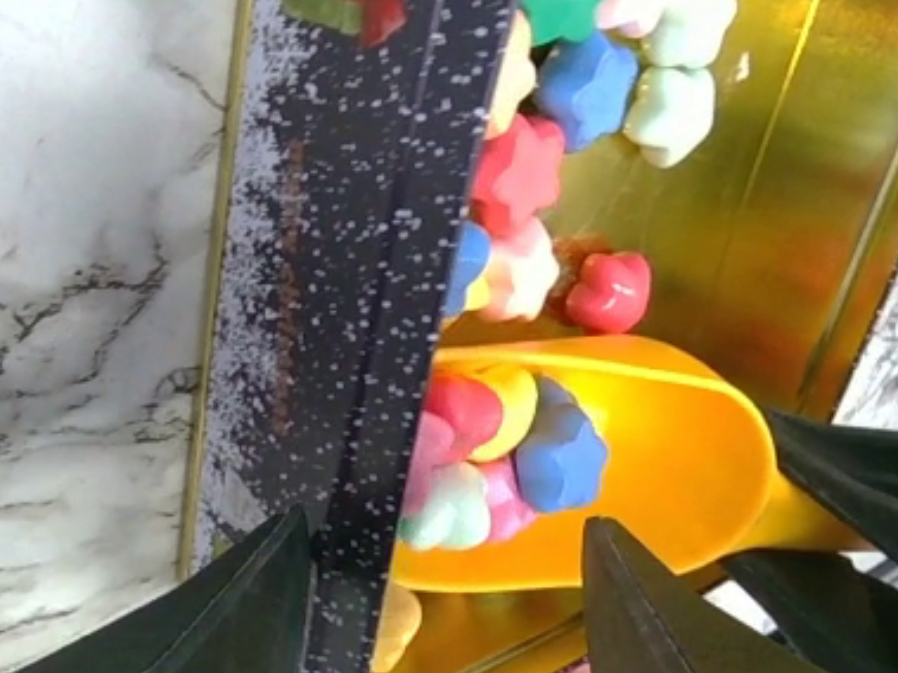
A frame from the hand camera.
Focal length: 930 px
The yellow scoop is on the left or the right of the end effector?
Right.

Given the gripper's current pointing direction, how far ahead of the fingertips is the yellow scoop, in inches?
2.0 inches.

